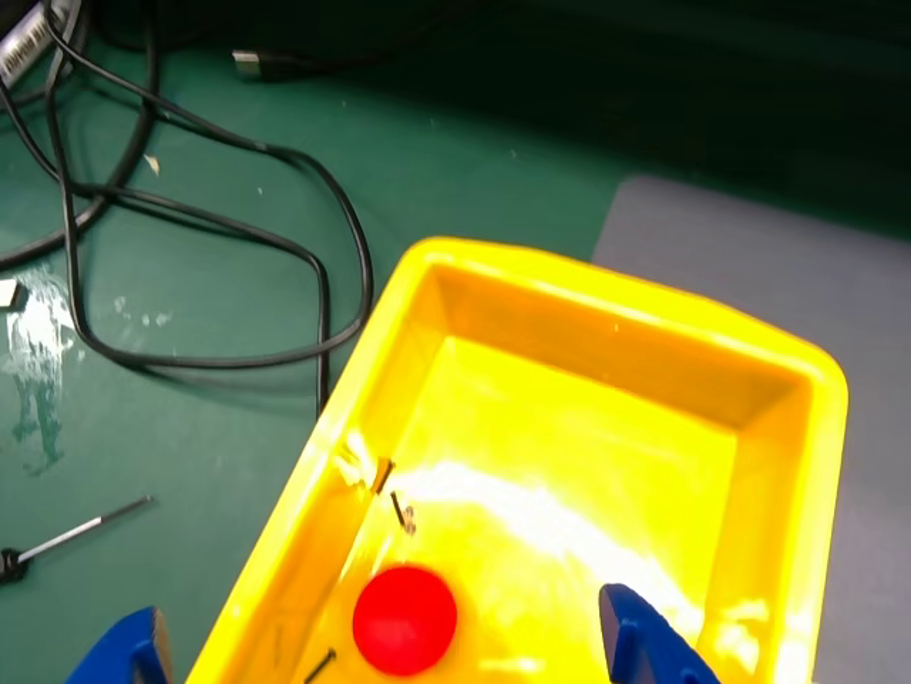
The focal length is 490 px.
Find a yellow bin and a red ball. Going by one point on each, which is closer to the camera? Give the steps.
Yellow bin: at (587, 426), depth ≈ 17.4 cm
Red ball: at (406, 606), depth ≈ 14.6 cm
Comparison: 14.6 < 17.4
Closer to the camera: red ball
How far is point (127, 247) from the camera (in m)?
0.22
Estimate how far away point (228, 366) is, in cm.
18.6
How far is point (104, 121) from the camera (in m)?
0.24
